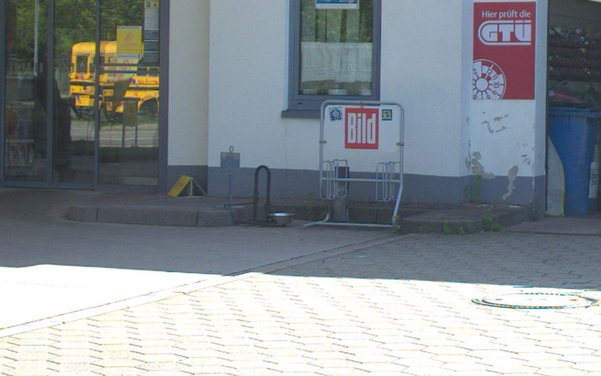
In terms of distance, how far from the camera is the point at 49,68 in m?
23.2

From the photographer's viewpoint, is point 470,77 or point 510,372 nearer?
point 510,372

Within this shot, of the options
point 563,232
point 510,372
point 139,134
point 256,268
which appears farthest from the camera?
point 139,134

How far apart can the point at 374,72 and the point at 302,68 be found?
70 centimetres

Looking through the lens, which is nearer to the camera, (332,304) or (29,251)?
(332,304)

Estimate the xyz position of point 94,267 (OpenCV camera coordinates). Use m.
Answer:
(-1.35, 0.52, 12.64)

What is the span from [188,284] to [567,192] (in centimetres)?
732

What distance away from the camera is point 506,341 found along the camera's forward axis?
9438 millimetres

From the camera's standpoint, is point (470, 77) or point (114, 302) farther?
point (470, 77)

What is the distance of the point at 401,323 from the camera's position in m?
9.97

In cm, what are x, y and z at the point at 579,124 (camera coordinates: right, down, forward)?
(269, -61, 1840)

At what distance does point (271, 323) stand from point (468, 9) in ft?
27.4

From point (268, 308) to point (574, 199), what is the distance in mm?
8279

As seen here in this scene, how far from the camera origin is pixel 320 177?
1837 centimetres

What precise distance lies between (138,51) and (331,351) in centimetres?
1481

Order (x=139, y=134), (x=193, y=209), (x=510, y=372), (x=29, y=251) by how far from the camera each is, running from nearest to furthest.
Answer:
(x=510, y=372) → (x=29, y=251) → (x=193, y=209) → (x=139, y=134)

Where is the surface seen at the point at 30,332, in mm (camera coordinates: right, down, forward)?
(-1337, 708, 9568)

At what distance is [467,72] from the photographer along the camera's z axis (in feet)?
58.2

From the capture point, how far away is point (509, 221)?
52.4ft

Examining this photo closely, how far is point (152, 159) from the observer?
20.0 meters

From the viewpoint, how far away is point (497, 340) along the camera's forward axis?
9.40 m

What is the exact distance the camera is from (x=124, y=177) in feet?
64.1

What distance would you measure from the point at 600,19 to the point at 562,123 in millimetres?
2426
